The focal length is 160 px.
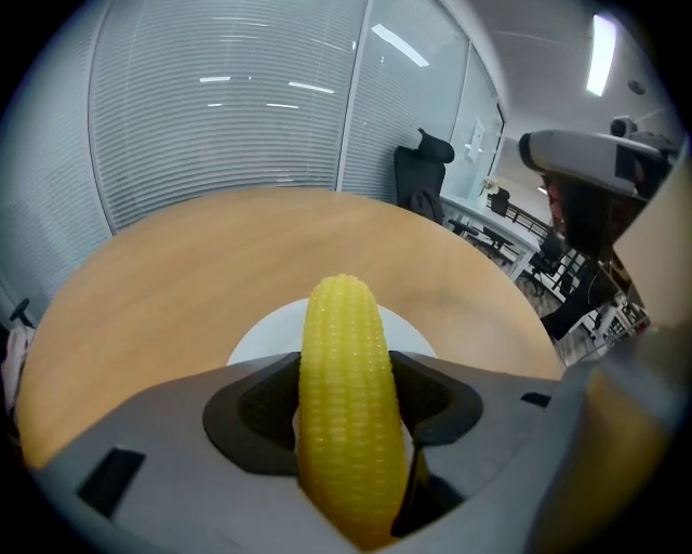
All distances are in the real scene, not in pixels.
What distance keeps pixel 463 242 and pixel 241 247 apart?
0.503 metres

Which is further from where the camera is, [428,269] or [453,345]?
[428,269]

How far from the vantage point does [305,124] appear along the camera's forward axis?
530mm

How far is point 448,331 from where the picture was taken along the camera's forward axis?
5.82 inches

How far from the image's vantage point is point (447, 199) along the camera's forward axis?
113.5cm

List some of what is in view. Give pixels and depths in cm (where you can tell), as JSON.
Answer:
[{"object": "yellow corn cob", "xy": [344, 399], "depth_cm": 6.5}, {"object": "small white plate", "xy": [260, 339]}]

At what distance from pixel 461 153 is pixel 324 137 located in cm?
154.4

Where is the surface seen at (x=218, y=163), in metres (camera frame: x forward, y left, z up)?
(0.447, 0.472, 0.414)

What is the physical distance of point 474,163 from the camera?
4.878 ft

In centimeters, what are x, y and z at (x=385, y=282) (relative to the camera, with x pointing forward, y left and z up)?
(19.5, -4.9, -1.0)

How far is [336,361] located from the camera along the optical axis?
0.076m

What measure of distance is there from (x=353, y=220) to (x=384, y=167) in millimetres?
775

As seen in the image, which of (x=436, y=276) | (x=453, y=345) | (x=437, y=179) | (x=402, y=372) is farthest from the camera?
(x=437, y=179)

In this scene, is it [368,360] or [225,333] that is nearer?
[368,360]

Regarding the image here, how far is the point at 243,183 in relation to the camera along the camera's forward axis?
1.809 ft

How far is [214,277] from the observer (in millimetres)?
157

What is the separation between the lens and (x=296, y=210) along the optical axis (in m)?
0.368

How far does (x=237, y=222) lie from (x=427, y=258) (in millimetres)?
362
